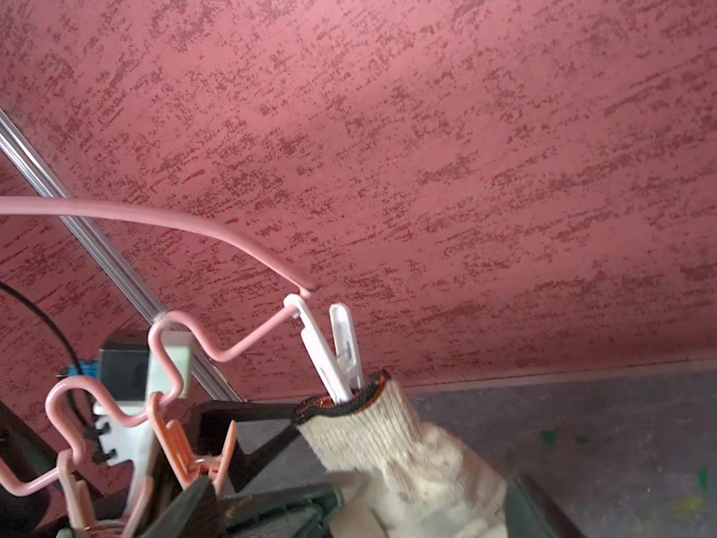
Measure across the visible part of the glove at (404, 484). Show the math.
Physical span ≈ 8.2 cm
Edge pixels: (344, 505), (480, 458)
Apparent span = sqrt((480 - 344)^2 + (505 - 458)^2) = 144 px
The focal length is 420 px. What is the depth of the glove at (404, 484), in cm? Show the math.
Distance = focal length * physical span / apparent span = 420 * 8.2 / 144 = 23.9 cm
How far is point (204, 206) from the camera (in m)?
0.70
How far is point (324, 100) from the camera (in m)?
0.51
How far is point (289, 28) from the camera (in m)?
0.48
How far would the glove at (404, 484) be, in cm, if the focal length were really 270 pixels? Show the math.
Distance = focal length * physical span / apparent span = 270 * 8.2 / 144 = 15.4 cm
